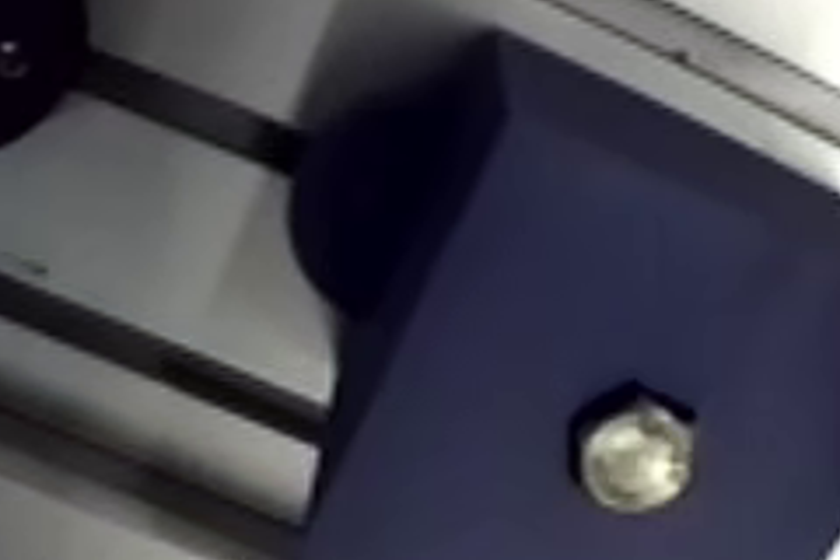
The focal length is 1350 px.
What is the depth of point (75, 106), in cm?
24.3
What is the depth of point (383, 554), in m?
0.201
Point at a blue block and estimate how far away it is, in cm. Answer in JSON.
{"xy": [491, 264], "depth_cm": 18.0}
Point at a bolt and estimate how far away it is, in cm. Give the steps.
Position in the image: (631, 449)
Edges: (579, 456), (691, 456)
Size in pixels = 691 − 579 = 112 px
True size ≈ 1.6 cm
Distance = focal length × true size / size in pixels = 1350 × 1.6 / 112 = 19.3 cm
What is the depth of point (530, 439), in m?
0.192
